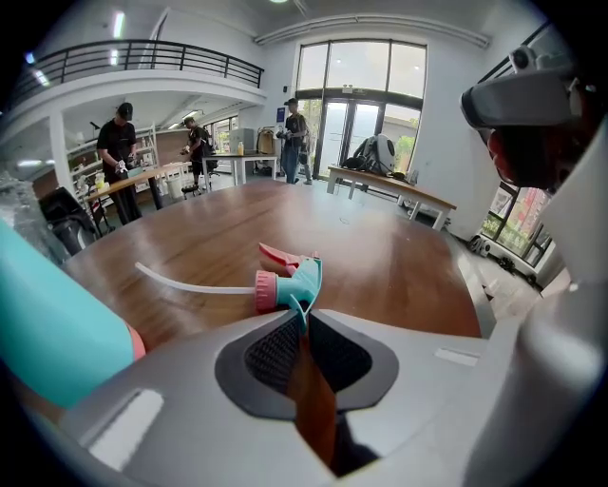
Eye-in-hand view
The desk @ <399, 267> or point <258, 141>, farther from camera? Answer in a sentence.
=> Of the desk @ <399, 267> and point <258, 141>, the more distant from the viewpoint is point <258, 141>.
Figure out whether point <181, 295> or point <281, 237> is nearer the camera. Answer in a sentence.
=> Comparing point <281, 237> with point <181, 295>, the nearer to the camera is point <181, 295>.
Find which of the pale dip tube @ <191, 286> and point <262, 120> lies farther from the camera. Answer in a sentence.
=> Comparing how far the pale dip tube @ <191, 286> and point <262, 120> are from the camera, the farther is point <262, 120>.
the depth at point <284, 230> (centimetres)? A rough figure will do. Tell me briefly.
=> Point <284, 230> has a depth from the camera of 23 cm.
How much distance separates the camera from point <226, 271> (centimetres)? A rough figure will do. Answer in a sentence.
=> From where the picture was taken, point <226, 271> is about 14 cm away.
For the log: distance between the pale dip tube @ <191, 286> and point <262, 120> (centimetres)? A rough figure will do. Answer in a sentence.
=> In the real scene, the pale dip tube @ <191, 286> and point <262, 120> are separated by 540 cm, point to point.
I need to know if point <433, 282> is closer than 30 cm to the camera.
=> Yes
